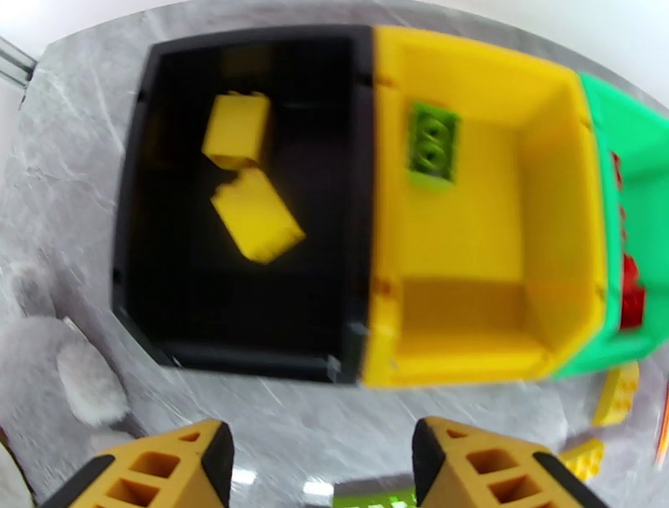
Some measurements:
- What's the camera's distance to the black bin at <242, 301> (mm)? Tell me briefly.
- About 215 millimeters from the camera.
- What's the camera's distance to the spot at <523, 285> (mm)? Tell me briefly.
- About 205 millimeters from the camera.
- What's the camera's distance to the spot at <492, 219> (mm)? Tell me briefly.
- About 208 millimeters from the camera.
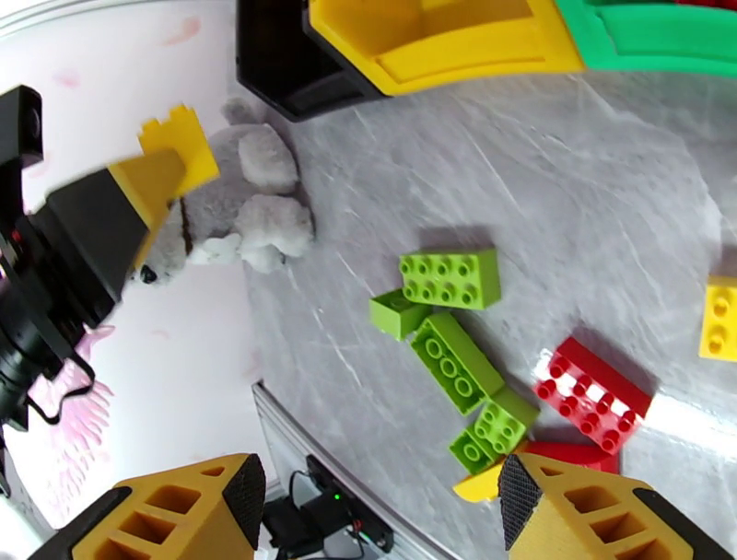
- What's the camera's distance to the spot at <122, 64> (mm)? Tell me briefly.
- About 408 millimeters from the camera.
- What's the camera's distance to the fluffy grey toy dog at <249, 215> (mm)? Tell me briefly.
- About 336 millimeters from the camera.
- What's the camera's distance to the red brick at <593, 386> (mm)? Tell me briefly.
- About 167 millimeters from the camera.
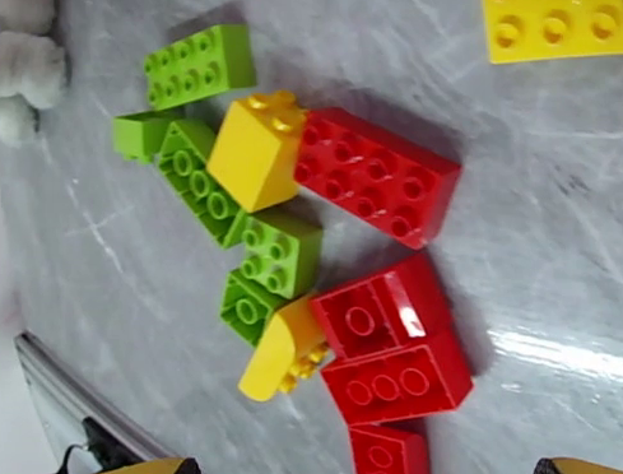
- What's the camera's distance to the spot at <474, 359> (mm)? Tell me briefly.
- About 219 millimeters from the camera.
- What's the camera's distance to the spot at <567, 293> (mm)? Tell me briefly.
- About 185 millimeters from the camera.
- What's the camera's distance to the spot at <443, 317> (mm)? Tell me briefly.
- About 214 millimeters from the camera.
